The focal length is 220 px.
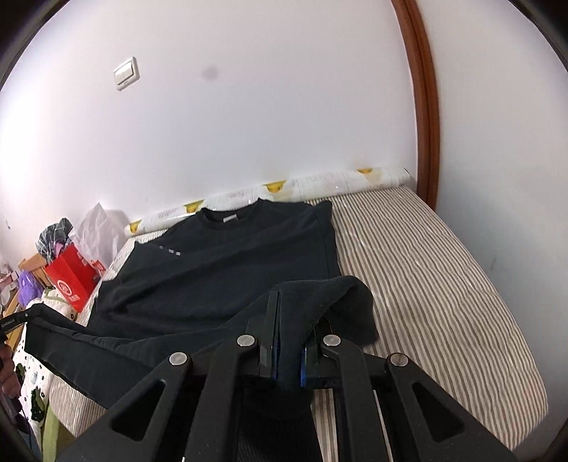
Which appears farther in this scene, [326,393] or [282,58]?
[282,58]

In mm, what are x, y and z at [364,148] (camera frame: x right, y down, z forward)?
(218, -259, 556)

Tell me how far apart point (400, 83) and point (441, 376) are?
0.676 m

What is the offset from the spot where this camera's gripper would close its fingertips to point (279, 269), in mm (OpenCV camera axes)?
(-15, 11, 220)

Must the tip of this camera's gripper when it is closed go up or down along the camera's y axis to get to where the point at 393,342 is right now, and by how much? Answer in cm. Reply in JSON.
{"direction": "down", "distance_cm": 9.1}

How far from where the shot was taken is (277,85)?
18.17 inches

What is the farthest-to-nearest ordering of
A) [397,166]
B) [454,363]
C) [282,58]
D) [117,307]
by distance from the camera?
[397,166] → [282,58] → [117,307] → [454,363]

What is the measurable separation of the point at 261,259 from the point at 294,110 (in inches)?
15.55

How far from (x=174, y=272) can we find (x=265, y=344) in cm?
39.0

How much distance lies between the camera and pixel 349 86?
1.512 feet

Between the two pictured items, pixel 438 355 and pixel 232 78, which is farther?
pixel 232 78

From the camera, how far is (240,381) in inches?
2.42

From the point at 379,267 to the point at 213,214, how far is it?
41.8 cm

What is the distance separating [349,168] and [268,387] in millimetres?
609

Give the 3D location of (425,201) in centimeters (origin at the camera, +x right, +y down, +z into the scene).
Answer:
(45.2, -12.7, 61.0)

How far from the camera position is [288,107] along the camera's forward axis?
496 mm

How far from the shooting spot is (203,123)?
506 millimetres

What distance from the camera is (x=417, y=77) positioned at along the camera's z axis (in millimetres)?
401

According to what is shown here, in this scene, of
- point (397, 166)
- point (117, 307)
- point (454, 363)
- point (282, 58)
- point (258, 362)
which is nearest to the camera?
point (258, 362)

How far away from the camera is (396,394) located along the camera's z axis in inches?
1.97

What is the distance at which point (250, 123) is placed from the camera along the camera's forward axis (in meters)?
0.515

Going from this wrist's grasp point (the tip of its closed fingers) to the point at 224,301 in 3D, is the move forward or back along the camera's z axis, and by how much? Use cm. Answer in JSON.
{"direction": "forward", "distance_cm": 18.3}

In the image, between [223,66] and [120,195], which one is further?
[120,195]

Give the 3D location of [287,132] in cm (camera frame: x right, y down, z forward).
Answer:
(0.0, -28.7, 53.2)

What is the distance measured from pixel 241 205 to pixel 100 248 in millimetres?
558

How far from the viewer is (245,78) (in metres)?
0.444

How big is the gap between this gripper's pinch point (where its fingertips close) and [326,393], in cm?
15.4
